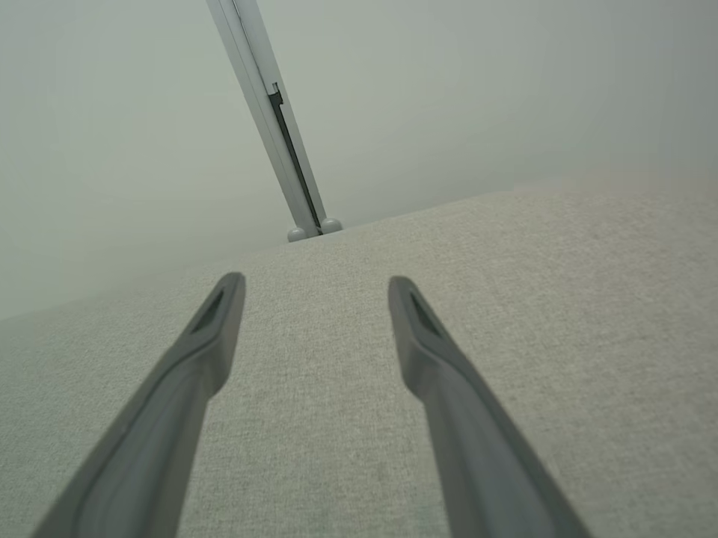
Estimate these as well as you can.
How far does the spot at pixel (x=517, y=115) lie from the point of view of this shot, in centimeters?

61.0 cm or so.

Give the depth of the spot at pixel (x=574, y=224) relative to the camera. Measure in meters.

0.311 m or so.

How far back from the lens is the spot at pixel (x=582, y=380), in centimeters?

I'd estimate 20.0 cm.

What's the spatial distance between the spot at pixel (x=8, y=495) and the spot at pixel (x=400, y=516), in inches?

About 10.2 in, straight-line.

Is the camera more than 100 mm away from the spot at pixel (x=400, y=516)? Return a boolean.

True

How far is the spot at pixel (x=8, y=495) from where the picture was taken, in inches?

8.3 in or so.

